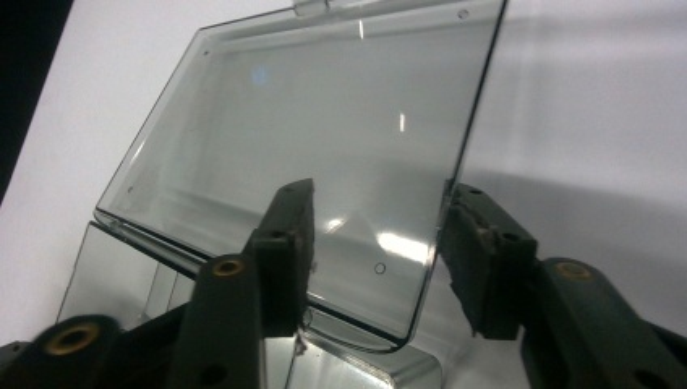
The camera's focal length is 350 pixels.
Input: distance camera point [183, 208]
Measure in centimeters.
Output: 21.7 cm, roughly.
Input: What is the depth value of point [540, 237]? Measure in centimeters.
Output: Estimated at 10.9 cm.
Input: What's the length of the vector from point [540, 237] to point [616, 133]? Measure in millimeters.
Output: I'd say 38 mm.
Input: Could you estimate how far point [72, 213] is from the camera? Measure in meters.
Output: That's 0.314 m.
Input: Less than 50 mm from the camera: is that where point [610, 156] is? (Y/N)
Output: N.
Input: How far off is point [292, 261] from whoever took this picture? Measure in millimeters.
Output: Maybe 73 mm.
